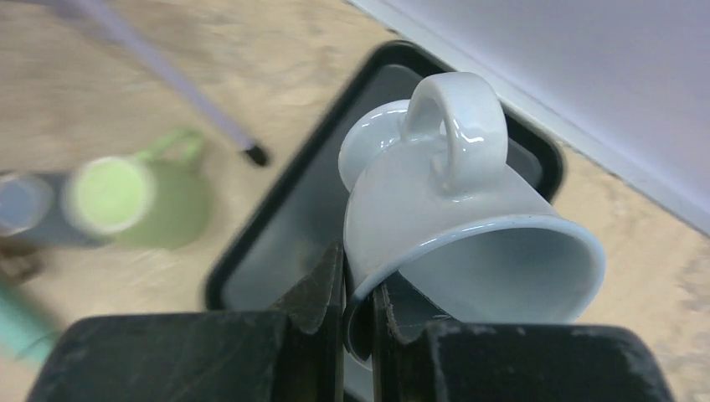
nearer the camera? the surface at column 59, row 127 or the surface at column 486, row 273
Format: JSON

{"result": "surface at column 486, row 273"}

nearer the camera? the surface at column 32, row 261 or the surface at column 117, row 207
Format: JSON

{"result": "surface at column 117, row 207"}

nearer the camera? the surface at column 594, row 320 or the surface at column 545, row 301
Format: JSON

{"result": "surface at column 545, row 301"}

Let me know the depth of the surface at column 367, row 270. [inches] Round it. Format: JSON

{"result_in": 4}

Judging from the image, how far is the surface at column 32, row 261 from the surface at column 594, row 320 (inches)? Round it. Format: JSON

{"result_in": 22}

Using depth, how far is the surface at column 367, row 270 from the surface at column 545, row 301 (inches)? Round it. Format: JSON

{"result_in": 3}

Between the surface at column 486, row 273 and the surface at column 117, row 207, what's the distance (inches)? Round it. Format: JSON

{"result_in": 10}

